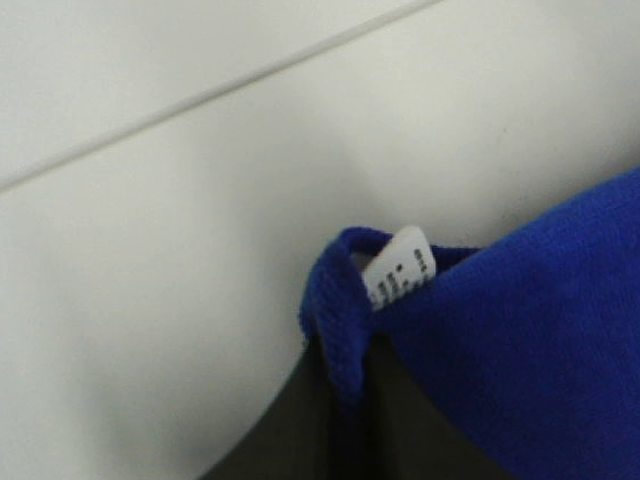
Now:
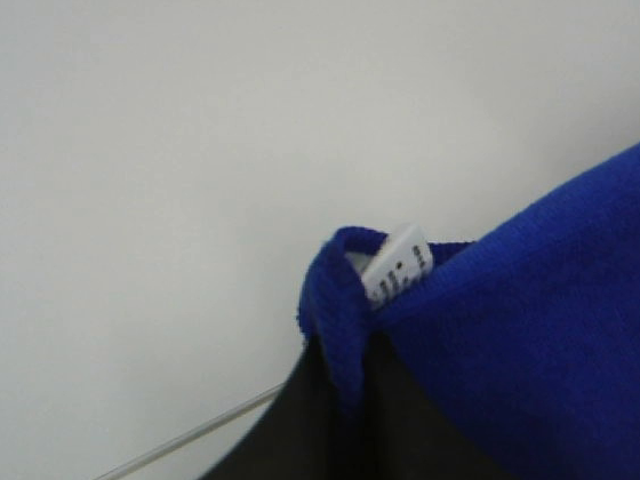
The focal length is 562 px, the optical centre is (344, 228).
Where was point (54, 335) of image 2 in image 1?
out of view
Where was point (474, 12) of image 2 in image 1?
out of view
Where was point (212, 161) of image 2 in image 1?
out of view
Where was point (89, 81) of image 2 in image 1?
out of view
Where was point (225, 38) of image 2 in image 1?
out of view
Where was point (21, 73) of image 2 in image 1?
out of view
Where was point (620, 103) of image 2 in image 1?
out of view
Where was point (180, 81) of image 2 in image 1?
out of view
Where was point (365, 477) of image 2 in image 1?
on the gripper
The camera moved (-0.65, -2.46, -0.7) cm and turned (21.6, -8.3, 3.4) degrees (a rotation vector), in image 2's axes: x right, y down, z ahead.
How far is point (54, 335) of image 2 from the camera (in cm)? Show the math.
Match in image 1: out of view, so can't triangulate
Depth: about 25.6 cm
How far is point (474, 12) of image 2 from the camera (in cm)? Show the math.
Match in image 1: out of view, so can't triangulate
Depth: about 37.7 cm
